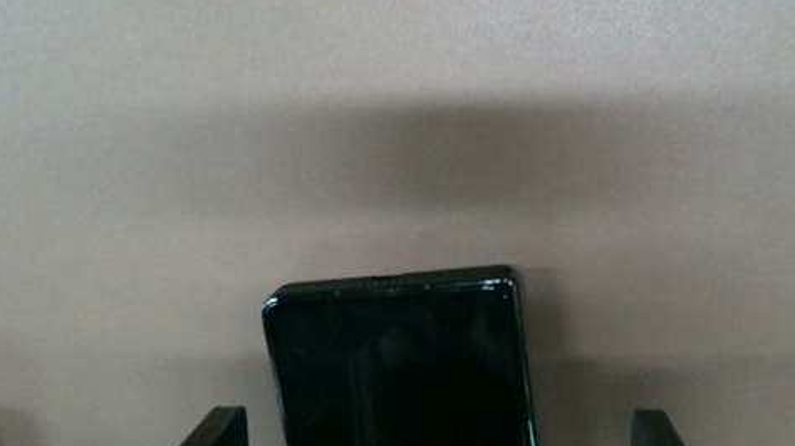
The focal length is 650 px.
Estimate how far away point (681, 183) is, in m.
0.165
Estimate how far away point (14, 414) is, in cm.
20.0
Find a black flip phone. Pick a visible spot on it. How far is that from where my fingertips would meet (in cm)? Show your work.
Where the fingertips would meet: pixel (440, 424), depth ≈ 16.4 cm
Black flip phone: pixel (400, 371), depth ≈ 17.2 cm
Forward = object depth - fingertip depth = 17.2 - 16.4 = 0.8 cm
Right of the fingertips ≈ -1.1 cm
Down from the fingertips ≈ -1.1 cm
Distance = √(forward² + right² + down²) = √(0.8² + (-1.1)² + (-1.1)²) = 1.7 cm
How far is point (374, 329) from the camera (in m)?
0.171
